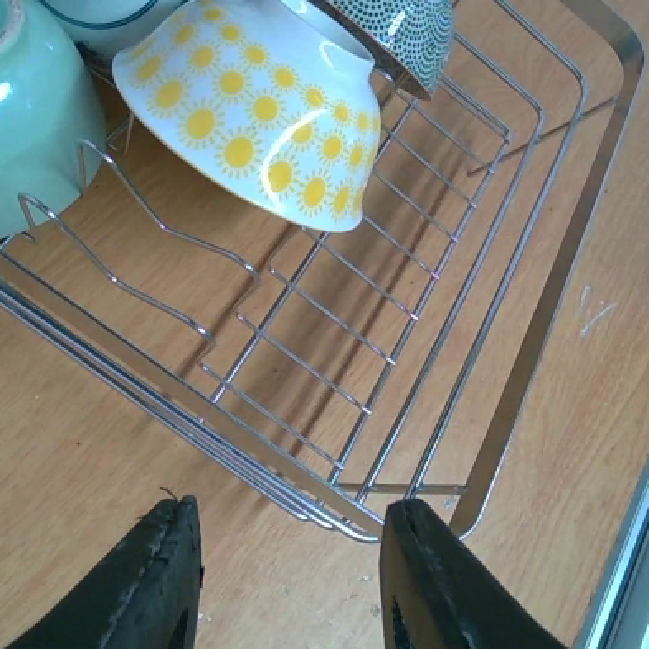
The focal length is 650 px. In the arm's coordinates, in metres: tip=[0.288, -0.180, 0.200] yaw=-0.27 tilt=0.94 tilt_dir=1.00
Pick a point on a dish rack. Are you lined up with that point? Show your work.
Dish rack: at (322, 383)
Going straight down, the gripper lands at: (113, 572)
Error right in the picture ~ 0.093 m
Error up in the picture ~ 0.091 m
Picture right, in the arm's axes = (cos(yaw), sin(yaw)) = (cos(-0.27), sin(-0.27)) = (0.964, -0.267)
Picture up, in the arm's axes = (-sin(yaw), cos(yaw)) = (0.267, 0.964)
Move = error right * picture right + error up * picture up = 0.093 * (0.964, -0.267) + 0.091 * (0.267, 0.964) = (0.114, 0.063) m
New position = tip + move = (0.288, -0.180) + (0.114, 0.063) = (0.402, -0.117) m
Length of the move = sqrt(0.114**2 + 0.063**2) = 0.130 m
Lined up (within 0.02 m)? 0.130 >= 0.02, so no
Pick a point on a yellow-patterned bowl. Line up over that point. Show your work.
Yellow-patterned bowl: at (250, 83)
Going straight down, the gripper lands at: (113, 572)
Error right in the picture ~ 0.012 m
Error up in the picture ~ 0.153 m
Picture right, in the arm's axes = (cos(yaw), sin(yaw)) = (cos(-0.27), sin(-0.27)) = (0.964, -0.267)
Picture up, in the arm's axes = (-sin(yaw), cos(yaw)) = (0.267, 0.964)
Move = error right * picture right + error up * picture up = 0.012 * (0.964, -0.267) + 0.153 * (0.267, 0.964) = (0.052, 0.144) m
New position = tip + move = (0.288, -0.180) + (0.052, 0.144) = (0.340, -0.036) m
Length of the move = sqrt(0.052**2 + 0.144**2) = 0.153 m
Lined up before moving (within 0.02 m)? 0.153 >= 0.02, so no
